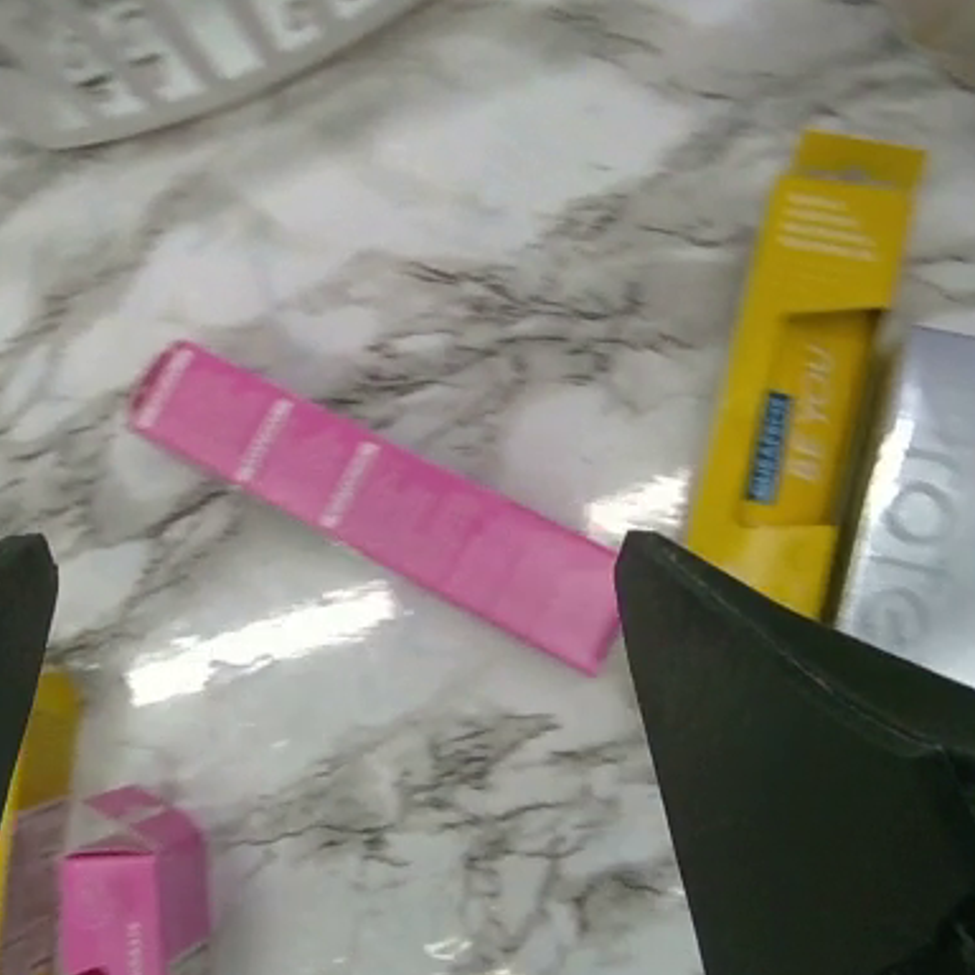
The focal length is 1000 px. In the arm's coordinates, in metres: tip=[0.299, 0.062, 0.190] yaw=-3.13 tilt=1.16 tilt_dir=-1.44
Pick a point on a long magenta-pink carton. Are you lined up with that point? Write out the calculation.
Long magenta-pink carton: pixel (483, 552)
Where the gripper would land, going straight down: (483, 629)
Offset right in the image: about 0.001 m
Offset up in the image: about 0.021 m
Image right, in the arm's axes = (cos(yaw), sin(yaw)) = (cos(-3.13), sin(-3.13)) = (-1.000, -0.012)
Image up, in the arm's axes = (-sin(yaw), cos(yaw)) = (0.012, -1.000)
Move = offset right * image right + offset up * image up = 0.001 * (-1.000, -0.012) + 0.021 * (0.012, -1.000) = (-0.001, -0.021) m
Target = tip + move = (0.299, 0.062) + (-0.001, -0.021) = (0.298, 0.041) m
Distance to move = sqrt((-0.001)^2 + (-0.021)^2) = 0.021 m
Lined up (within 0.02 m)? 0.021 >= 0.02, so no
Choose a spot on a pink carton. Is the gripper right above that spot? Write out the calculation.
Pink carton: pixel (135, 887)
Where the gripper would land, going straight down: (483, 629)
Offset right in the image: about -0.102 m
Offset up in the image: about -0.070 m
Image right, in the arm's axes = (cos(yaw), sin(yaw)) = (cos(-3.13), sin(-3.13)) = (-1.000, -0.012)
Image up, in the arm's axes = (-sin(yaw), cos(yaw)) = (0.012, -1.000)
Move = offset right * image right + offset up * image up = -0.102 * (-1.000, -0.012) + (-0.070) * (0.012, -1.000) = (0.101, 0.071) m
Target = tip + move = (0.299, 0.062) + (0.101, 0.071) = (0.400, 0.133) m
Distance to move = sqrt(0.101^2 + 0.071^2) = 0.123 m
Lined up (within 0.02 m)? 0.123 >= 0.02, so no
